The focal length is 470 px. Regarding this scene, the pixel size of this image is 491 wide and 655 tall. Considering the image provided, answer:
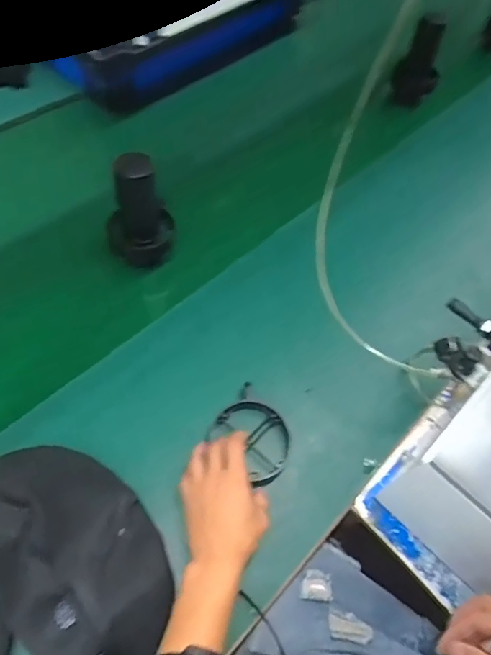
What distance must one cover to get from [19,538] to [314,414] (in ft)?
1.20

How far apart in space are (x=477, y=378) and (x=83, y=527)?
451mm

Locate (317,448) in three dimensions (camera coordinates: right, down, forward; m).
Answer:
(0.090, 0.152, 0.594)

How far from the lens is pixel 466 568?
521 millimetres

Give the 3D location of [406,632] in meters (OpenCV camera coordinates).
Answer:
(0.180, 0.340, 0.529)

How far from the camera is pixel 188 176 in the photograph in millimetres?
856

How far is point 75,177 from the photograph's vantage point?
69.7cm

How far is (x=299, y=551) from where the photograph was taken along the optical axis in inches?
20.99

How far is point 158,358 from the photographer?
0.68m

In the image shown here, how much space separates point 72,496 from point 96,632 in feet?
0.44

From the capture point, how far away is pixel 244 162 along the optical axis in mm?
811

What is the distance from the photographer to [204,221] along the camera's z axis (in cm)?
86.9

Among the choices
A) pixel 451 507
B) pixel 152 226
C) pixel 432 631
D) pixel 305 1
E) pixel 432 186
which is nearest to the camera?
pixel 451 507

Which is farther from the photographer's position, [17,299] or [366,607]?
[17,299]

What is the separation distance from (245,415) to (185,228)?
429 mm

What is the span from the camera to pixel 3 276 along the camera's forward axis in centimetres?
68.5

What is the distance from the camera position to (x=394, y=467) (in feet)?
1.98

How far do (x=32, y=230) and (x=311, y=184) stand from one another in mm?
426

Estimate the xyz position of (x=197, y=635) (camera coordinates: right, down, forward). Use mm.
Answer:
(-39, 249, 383)

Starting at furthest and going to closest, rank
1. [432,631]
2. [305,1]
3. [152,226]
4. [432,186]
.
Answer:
[305,1] > [432,186] > [152,226] > [432,631]

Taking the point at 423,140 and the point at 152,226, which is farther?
the point at 423,140

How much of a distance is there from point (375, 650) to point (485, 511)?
187 mm
